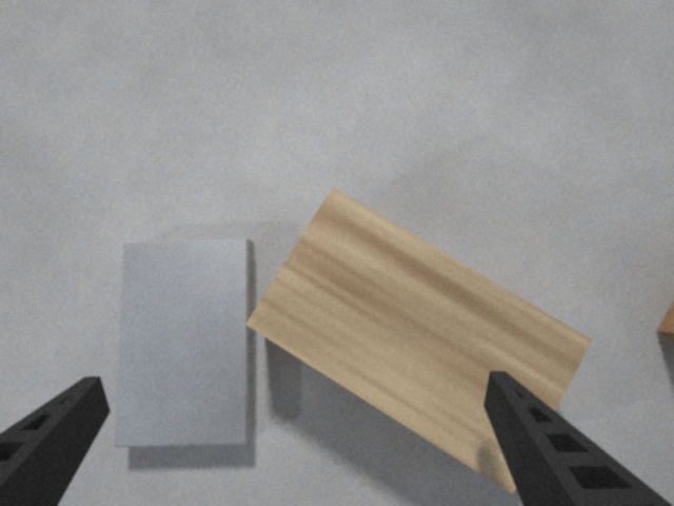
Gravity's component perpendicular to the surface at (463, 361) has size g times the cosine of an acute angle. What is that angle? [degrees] roughly 0 deg
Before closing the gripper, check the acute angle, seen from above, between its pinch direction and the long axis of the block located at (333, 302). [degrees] roughly 32 deg
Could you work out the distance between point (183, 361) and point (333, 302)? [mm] roughly 63 mm
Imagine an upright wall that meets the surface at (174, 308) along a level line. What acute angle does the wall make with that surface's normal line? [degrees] roughly 0 deg
